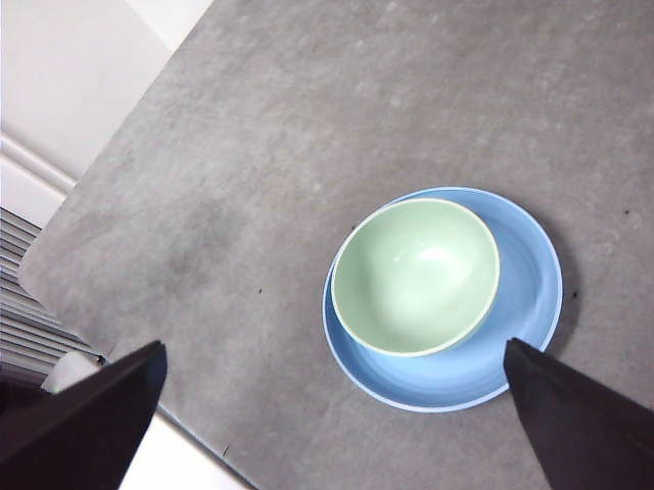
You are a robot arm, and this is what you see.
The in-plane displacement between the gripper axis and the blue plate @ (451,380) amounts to 0.090 m right and 0.158 m down.
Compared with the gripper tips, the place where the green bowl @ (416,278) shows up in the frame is higher.
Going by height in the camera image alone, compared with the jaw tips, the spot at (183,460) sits lower.
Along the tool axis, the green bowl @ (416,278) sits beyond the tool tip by 0.273 m.
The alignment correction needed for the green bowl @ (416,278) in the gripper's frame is 0.073 m right and 0.108 m down.
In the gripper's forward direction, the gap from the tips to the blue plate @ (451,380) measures 0.194 m.
